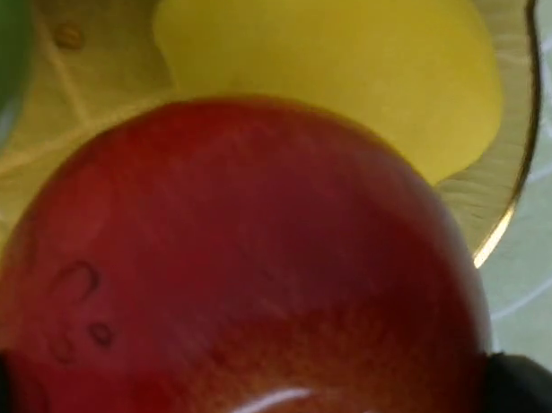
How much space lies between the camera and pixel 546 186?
280mm

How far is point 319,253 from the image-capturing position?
98 millimetres

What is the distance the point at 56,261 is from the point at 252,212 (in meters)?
0.026

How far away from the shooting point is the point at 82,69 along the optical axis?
0.213 metres

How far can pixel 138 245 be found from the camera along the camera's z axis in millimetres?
98

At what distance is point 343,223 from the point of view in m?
0.101

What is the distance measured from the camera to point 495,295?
0.282m

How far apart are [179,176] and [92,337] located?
0.023m

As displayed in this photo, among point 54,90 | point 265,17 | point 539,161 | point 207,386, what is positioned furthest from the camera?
point 539,161

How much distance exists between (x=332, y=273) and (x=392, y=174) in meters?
0.020

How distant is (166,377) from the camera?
9.5 centimetres

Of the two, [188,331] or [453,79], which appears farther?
[453,79]

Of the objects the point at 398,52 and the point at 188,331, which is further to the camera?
the point at 398,52

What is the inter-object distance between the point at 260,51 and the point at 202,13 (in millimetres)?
16

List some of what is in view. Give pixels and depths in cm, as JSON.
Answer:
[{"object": "apple", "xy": [233, 301], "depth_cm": 9.5}]

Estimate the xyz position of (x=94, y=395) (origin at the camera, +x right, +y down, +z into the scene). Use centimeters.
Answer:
(-2.2, 2.3, 9.7)

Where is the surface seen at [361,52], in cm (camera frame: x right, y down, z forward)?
(1.9, -3.4, 18.0)

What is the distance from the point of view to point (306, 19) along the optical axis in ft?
0.582
